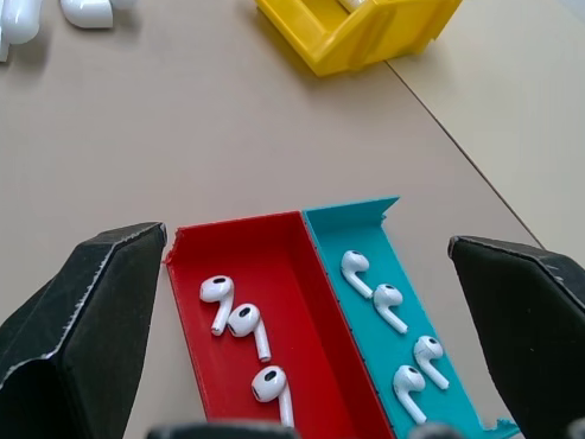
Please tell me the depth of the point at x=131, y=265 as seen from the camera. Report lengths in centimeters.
7.8 cm or so.
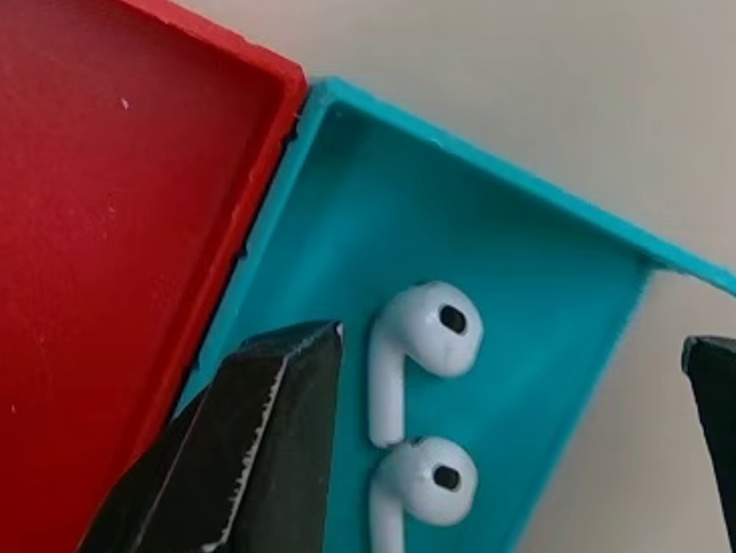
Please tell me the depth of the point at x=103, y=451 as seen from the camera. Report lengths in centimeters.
13.0 cm or so.
